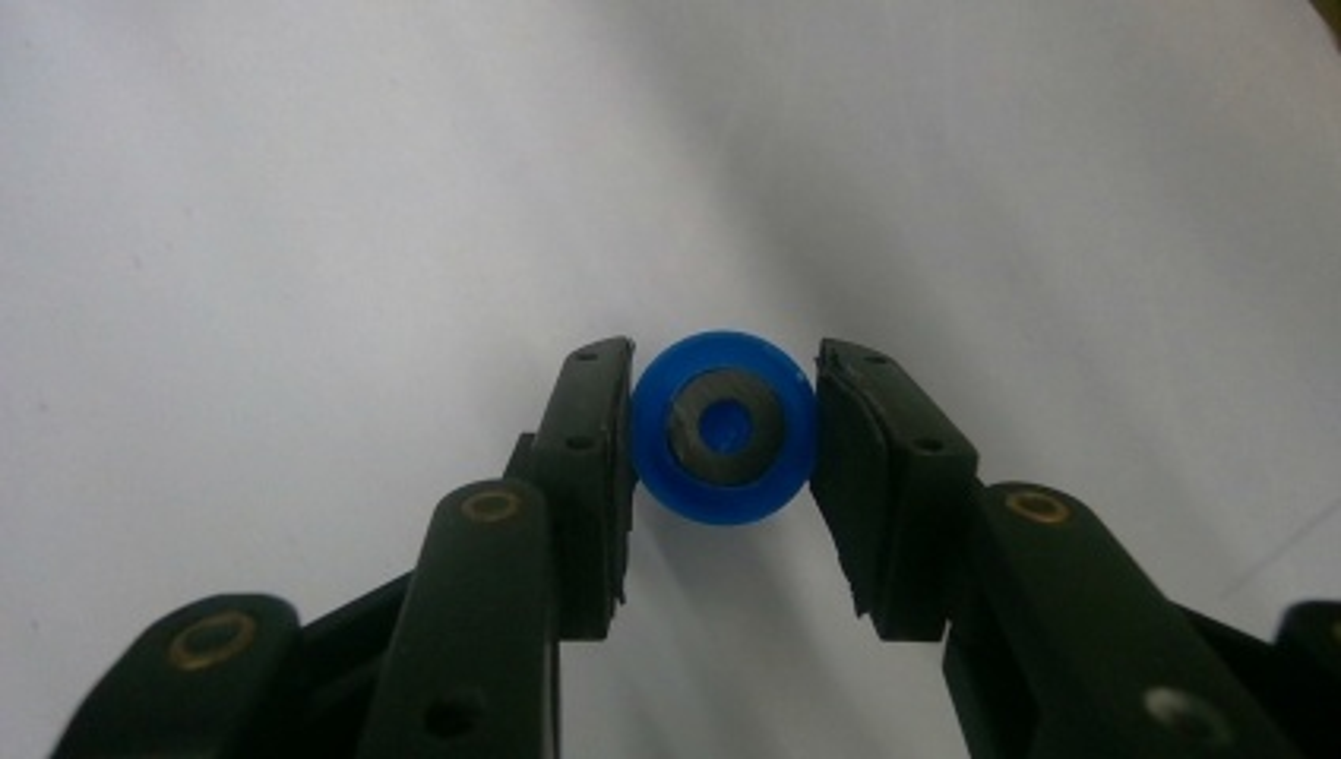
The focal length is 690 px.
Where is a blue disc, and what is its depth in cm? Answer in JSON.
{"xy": [722, 396], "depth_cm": 8.9}
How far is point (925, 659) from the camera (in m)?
0.124
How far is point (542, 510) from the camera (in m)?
0.071
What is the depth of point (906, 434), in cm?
7.6
